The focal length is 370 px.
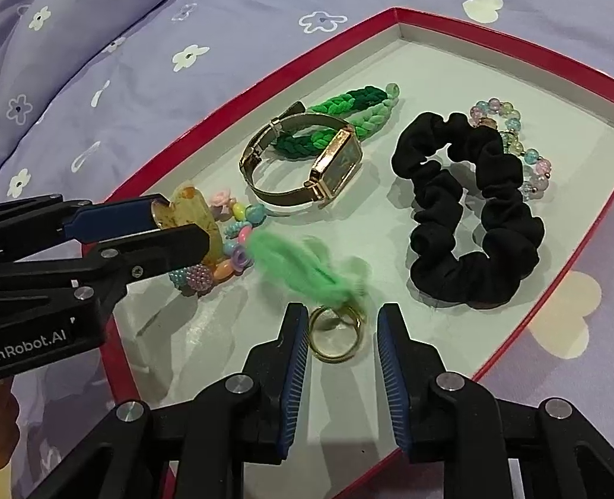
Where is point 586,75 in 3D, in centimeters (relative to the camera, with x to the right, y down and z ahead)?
(15.6, -9.5, 14.3)

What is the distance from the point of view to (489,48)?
193 millimetres

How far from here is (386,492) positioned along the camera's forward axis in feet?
0.343

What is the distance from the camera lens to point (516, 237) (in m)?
0.118

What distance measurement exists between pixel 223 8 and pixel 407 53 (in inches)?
10.09

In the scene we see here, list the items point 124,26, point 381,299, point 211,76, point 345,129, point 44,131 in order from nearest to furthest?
1. point 381,299
2. point 345,129
3. point 211,76
4. point 44,131
5. point 124,26

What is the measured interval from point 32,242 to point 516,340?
0.719 feet

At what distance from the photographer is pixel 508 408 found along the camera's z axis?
0.070 meters

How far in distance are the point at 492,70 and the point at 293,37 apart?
0.170 meters

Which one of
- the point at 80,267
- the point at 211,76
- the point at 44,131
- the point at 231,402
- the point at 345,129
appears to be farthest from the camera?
the point at 44,131

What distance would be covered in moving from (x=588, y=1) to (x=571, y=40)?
60 mm

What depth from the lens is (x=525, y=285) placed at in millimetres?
126

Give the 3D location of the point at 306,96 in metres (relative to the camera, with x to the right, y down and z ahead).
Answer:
(-0.002, -0.106, 0.239)

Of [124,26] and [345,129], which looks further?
[124,26]

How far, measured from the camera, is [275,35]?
285mm

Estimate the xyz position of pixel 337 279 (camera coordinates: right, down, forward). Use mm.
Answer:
(12, 12, 146)

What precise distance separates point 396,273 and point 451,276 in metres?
0.029

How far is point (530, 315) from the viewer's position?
0.099m

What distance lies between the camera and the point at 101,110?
1.119 ft

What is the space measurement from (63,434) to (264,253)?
0.154m

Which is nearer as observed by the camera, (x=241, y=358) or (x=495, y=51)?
(x=241, y=358)

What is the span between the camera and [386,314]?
11.3cm

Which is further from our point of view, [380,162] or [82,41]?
[82,41]
